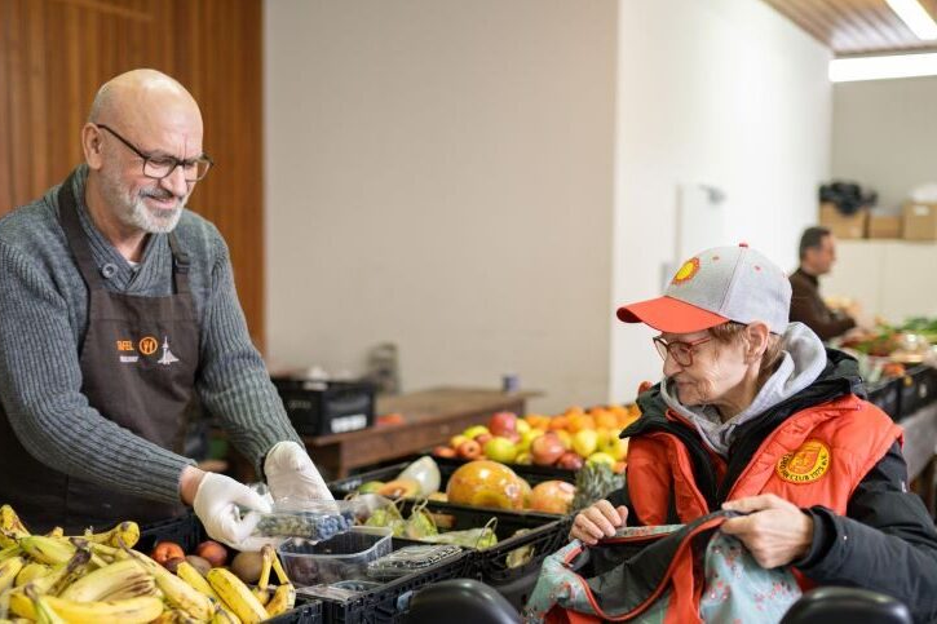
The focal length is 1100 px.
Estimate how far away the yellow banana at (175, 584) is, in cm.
167.3
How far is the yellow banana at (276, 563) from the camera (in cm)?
191.2
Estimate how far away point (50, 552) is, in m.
1.790
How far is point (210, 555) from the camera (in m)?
2.172
